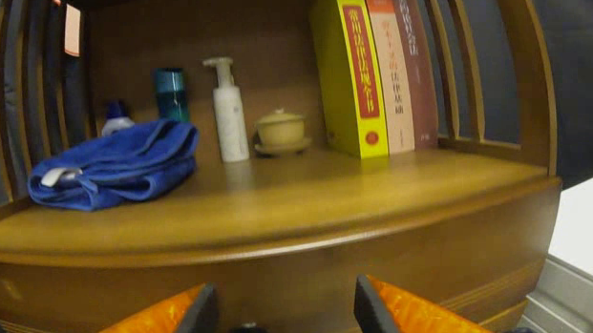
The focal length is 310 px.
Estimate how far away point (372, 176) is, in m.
0.300
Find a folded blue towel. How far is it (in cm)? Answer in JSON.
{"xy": [117, 167], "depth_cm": 30.5}
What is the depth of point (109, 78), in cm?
52.1
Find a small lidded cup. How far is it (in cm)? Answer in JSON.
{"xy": [280, 130], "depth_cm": 50.0}
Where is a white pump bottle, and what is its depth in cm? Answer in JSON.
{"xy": [230, 112], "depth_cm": 52.4}
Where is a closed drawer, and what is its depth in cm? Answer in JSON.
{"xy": [291, 285], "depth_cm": 17.7}
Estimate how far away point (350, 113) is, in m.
0.434
